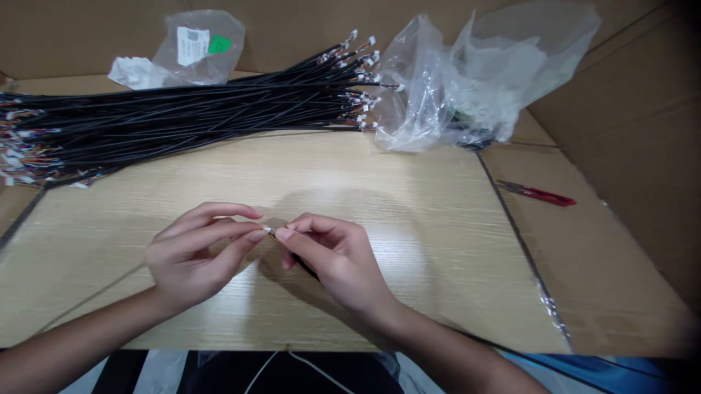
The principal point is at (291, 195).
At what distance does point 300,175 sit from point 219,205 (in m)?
0.156

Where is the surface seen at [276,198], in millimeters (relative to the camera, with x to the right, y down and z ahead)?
(-22, 5, 250)

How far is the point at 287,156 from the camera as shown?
284 mm

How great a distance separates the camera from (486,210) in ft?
0.868

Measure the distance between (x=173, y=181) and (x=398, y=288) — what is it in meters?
0.352

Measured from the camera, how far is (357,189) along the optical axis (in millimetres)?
263

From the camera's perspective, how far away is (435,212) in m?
0.255

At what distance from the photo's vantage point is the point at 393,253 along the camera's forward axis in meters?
0.225

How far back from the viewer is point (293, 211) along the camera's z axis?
0.799ft

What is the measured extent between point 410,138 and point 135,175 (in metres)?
0.415

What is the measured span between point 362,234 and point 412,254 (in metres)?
0.144

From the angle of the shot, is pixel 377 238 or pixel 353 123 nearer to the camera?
pixel 377 238

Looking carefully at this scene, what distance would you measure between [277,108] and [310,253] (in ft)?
0.938

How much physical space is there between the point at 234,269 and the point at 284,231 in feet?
0.181

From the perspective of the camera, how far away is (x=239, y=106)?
257 mm

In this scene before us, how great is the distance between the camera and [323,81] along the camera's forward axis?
272 millimetres

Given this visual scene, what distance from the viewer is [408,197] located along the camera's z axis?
0.264m

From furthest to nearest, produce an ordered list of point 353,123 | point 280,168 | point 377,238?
point 353,123
point 280,168
point 377,238

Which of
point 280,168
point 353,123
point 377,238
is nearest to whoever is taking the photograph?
point 377,238

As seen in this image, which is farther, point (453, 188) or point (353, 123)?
point (353, 123)

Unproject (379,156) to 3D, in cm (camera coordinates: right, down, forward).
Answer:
(15.0, -9.0, 29.8)

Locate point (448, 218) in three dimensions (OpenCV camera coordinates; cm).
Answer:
(22.7, 4.3, 25.2)

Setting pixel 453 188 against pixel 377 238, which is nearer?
pixel 377 238
